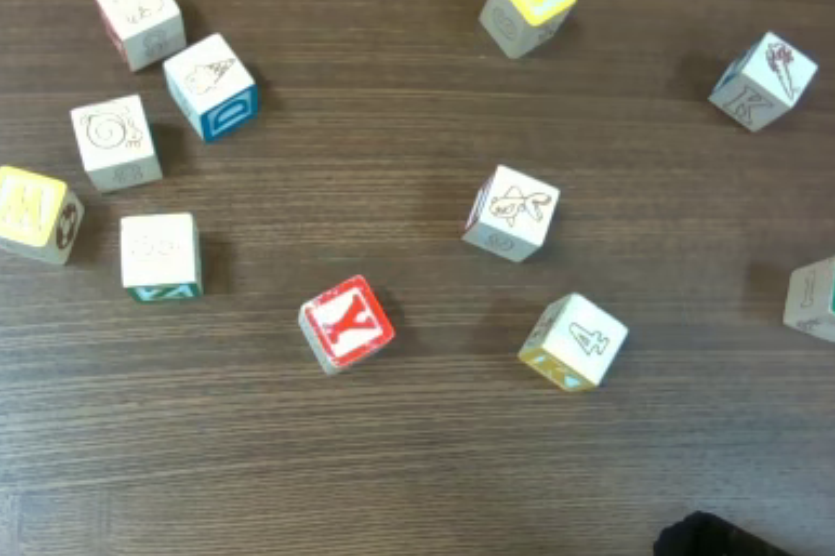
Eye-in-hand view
> If the pale wooden cube at (x=764, y=81) and the red-marked cube at (x=342, y=319) got mixed up and traded places, where would the pale wooden cube at (x=764, y=81) sit relative to the red-marked cube at (x=342, y=319) afterward, left or right?
Left
> Suppose you stand behind the camera facing the same way. Which shoulder, right or left, is the plain cube at (x=213, y=87) closer to?
Left
> Which way do you tap the plain cube at (x=213, y=87), left or right in this view, to open the gap between it and the pale wooden cube at (x=764, y=81)?
Left
